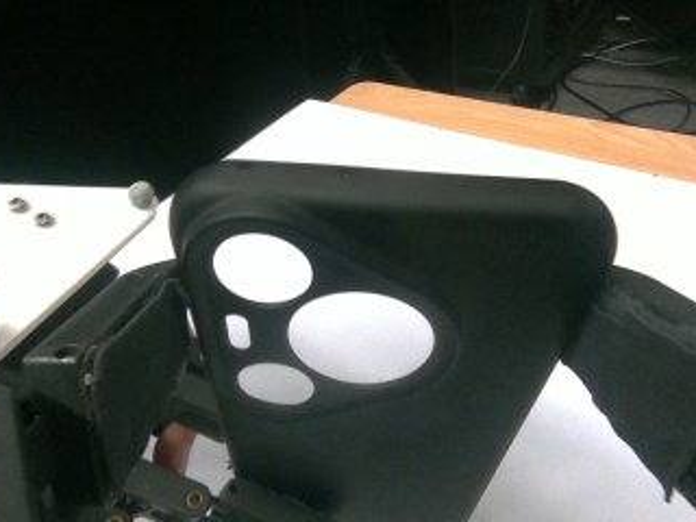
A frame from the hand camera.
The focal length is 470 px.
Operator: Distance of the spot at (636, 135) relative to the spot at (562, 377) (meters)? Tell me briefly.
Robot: Straight-line distance, the spot at (562, 377) to the spot at (636, 135): 0.295 m.
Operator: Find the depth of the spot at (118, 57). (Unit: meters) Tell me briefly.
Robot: In this image, the depth of the spot at (118, 57) is roughly 0.931 m.
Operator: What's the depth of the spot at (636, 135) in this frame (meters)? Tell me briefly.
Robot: The z-distance from the camera to the spot at (636, 135) is 0.455 m.
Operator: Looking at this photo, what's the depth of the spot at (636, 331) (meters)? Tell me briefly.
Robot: The depth of the spot at (636, 331) is 0.076 m.
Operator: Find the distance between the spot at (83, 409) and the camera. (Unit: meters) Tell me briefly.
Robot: The camera is separated from the spot at (83, 409) by 0.063 m.
